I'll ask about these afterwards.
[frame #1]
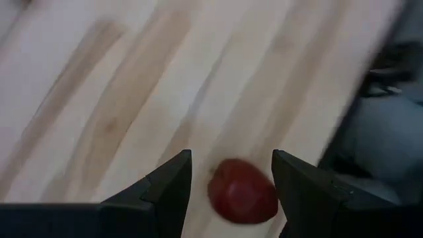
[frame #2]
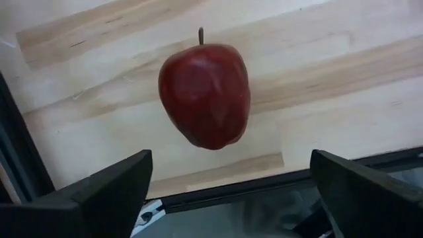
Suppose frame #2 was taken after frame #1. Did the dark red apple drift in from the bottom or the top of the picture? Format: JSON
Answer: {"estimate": "the bottom"}
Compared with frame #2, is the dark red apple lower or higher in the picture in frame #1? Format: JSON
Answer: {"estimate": "lower"}
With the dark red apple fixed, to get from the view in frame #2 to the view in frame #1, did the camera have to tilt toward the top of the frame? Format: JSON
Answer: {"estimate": "yes"}
